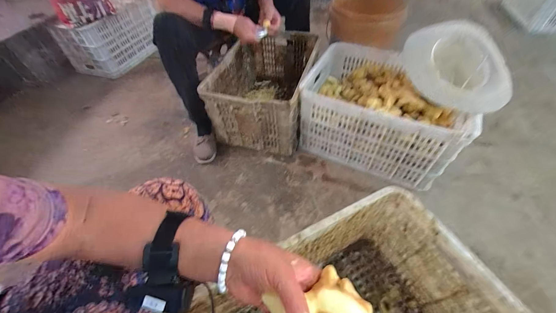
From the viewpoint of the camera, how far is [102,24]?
1236 mm

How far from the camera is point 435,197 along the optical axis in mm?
809

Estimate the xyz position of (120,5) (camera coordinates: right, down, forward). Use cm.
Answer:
(-87.1, -83.2, 131.2)

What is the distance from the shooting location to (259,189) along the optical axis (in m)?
0.863

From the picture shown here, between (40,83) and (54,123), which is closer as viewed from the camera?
(54,123)

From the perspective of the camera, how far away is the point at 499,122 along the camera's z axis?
1.022 metres

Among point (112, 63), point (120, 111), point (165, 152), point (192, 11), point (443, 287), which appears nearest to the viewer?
point (443, 287)

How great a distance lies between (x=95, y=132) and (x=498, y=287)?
142.6cm

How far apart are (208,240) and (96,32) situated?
1483 mm

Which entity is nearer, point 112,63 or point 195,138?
point 195,138

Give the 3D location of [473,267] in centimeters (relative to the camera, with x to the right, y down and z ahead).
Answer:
(35.4, 20.1, 42.9)

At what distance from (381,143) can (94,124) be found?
1262mm

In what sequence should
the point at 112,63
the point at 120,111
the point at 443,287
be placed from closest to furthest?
the point at 443,287
the point at 120,111
the point at 112,63

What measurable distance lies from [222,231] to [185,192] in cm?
13.0

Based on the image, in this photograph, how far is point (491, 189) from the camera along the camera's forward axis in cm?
83.0

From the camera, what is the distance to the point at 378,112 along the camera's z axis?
715 mm

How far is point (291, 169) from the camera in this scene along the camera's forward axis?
0.931 m

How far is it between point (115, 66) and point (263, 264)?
4.940 ft

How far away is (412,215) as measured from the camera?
0.515 meters

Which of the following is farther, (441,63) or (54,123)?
(54,123)

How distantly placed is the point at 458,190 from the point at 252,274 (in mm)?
877

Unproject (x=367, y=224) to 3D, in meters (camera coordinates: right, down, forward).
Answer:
(0.239, 0.180, 0.630)

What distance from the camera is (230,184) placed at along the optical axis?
86.3cm
